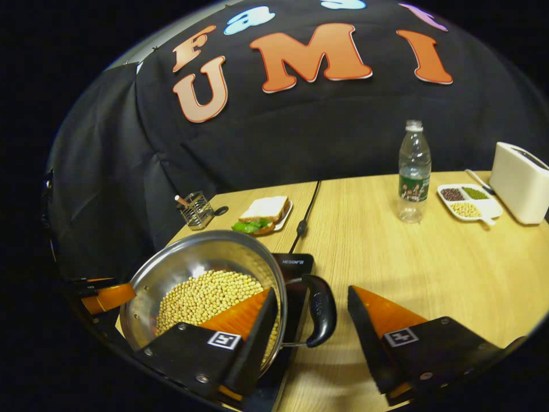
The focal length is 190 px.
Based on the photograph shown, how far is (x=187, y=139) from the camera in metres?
0.747

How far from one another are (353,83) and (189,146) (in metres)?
0.744

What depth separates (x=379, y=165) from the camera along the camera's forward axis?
0.562 m

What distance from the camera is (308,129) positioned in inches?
22.41

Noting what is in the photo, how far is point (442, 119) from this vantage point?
357mm

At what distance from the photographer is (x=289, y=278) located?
0.772 ft

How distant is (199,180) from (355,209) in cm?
80.1

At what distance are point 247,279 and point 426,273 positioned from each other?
26.8cm

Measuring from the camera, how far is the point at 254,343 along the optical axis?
0.232 ft

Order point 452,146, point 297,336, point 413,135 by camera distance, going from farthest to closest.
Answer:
1. point 452,146
2. point 413,135
3. point 297,336

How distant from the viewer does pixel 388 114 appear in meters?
0.444

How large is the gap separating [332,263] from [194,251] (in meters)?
0.227

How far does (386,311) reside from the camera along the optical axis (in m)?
0.080

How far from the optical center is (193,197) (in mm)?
575

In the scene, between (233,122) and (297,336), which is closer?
(297,336)

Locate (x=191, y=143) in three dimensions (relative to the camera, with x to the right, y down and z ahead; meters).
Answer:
(-0.399, -0.325, 0.750)

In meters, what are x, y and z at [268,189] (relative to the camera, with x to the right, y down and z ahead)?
(-0.022, -0.065, 0.652)

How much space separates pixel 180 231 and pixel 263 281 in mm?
523

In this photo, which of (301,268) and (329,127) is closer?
(301,268)

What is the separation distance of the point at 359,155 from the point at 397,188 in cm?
21.5

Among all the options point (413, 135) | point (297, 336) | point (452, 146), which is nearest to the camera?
point (297, 336)

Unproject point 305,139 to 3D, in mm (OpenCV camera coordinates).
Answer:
(101, -263, 598)

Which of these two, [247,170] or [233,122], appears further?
[247,170]
